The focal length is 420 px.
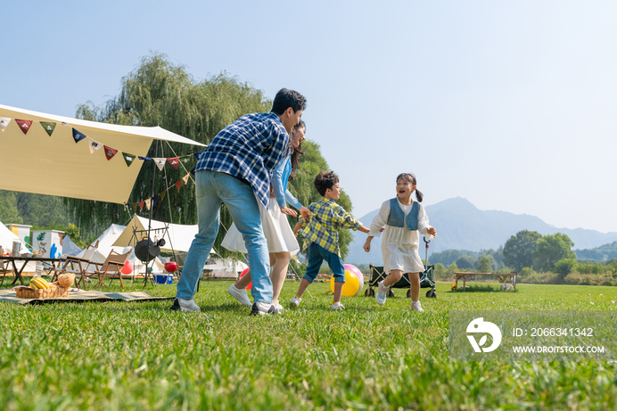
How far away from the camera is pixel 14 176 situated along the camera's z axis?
9.56 meters

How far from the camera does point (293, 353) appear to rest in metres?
1.73

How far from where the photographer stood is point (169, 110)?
51.8 ft

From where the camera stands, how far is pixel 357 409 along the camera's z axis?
3.42 feet

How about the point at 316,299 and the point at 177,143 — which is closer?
the point at 316,299

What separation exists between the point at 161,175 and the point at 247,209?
43.7 ft

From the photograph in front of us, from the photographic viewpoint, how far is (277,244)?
3762mm

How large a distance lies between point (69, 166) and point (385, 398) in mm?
10081

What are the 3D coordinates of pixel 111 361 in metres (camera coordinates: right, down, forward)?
(-0.69, 0.55, 1.49)

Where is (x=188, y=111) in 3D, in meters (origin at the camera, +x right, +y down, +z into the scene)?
(-4.44, -3.46, 15.65)

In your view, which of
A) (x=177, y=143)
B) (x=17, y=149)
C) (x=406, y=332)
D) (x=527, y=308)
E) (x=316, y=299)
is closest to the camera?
(x=406, y=332)

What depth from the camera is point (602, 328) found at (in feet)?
8.47

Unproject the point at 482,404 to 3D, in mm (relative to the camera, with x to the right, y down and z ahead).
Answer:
(443, 505, 1078)

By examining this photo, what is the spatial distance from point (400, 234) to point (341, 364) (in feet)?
11.6

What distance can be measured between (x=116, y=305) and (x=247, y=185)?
1947 millimetres

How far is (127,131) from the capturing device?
8670 millimetres

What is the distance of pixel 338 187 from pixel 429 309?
6.07 feet

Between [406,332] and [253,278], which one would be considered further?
[253,278]

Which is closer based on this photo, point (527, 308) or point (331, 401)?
point (331, 401)

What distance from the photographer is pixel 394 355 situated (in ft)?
5.63

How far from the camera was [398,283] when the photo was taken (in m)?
9.26

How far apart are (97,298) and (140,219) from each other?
1131 cm

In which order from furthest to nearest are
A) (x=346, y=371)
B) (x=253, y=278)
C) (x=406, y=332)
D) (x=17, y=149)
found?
(x=17, y=149) → (x=253, y=278) → (x=406, y=332) → (x=346, y=371)
